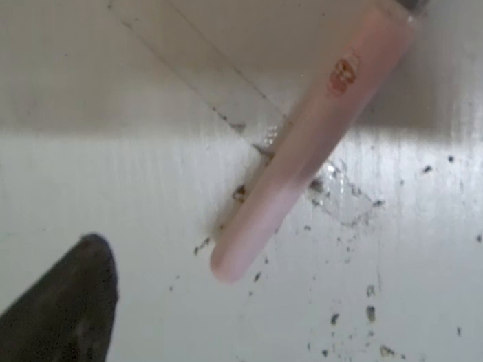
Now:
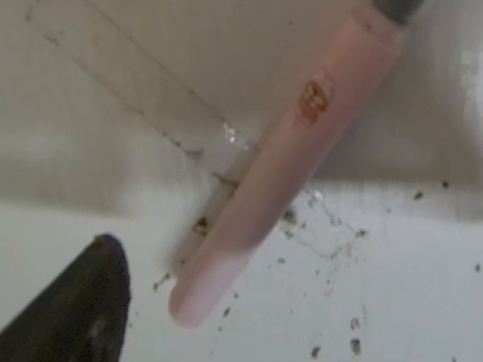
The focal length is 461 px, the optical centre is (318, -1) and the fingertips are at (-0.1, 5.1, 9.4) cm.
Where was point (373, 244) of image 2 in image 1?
[388, 214]
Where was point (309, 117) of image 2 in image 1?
[339, 89]
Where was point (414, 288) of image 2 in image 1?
[423, 257]
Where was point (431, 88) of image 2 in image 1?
[438, 71]
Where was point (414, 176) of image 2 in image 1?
[424, 150]
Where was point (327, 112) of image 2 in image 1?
[354, 85]
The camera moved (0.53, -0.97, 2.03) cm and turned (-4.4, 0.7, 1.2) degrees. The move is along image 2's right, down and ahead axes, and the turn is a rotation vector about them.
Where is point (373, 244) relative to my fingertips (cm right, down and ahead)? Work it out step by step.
Match in image 1: (388, 214)
Lens distortion: small
Corrected for the turn = (388, 214) rotated by (4.4, -0.7, -1.2) degrees = (384, 171)
Parallax in y = 171 - 244 = -73 px
Pixels from centre = 171 - (-1) = 172 px
Depth = (focal length × move down - pixels from centre × move ahead) / parallax = (461 × (-0.97) - 172 × 2.03) / (-73) = (-447.17 - 349.16) / (-73) = -796.33 / (-73) = 10.9 cm
Right of the camera ≈ 1.3 cm
Down from the camera ≈ 5.4 cm
From the fingertips = (right, down, depth) - fingertips = (1.3, 5.4, 10.9) - (-0.1, 5.1, 9.4) = (1.4, 0.3, 1.5) cm
Would closing now pinch that exact spot? maybe
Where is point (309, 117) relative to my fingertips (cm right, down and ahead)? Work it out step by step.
Match in image 1: (339, 89)
Lens distortion: small
Corrected for the turn = (339, 89) rotated by (4.4, -0.7, -1.2) degrees = (335, 52)
Parallax in y = 52 - 117 = -65 px
Pixels from centre = 52 - (-1) = 53 px
Depth = (focal length × move down - pixels from centre × move ahead) / parallax = (461 × (-0.97) - 53 × 2.03) / (-65) = (-447.17 - 107.59) / (-65) = -554.76 / (-65) = 8.5 cm
Right of the camera ≈ -0.2 cm
Down from the camera ≈ 2.0 cm
From the fingertips = (right, down, depth) - fingertips = (-0.2, 2.0, 8.5) - (-0.1, 5.1, 9.4) = (-0.1, -3.1, -0.9) cm
Would closing now pinch that exact spot? no
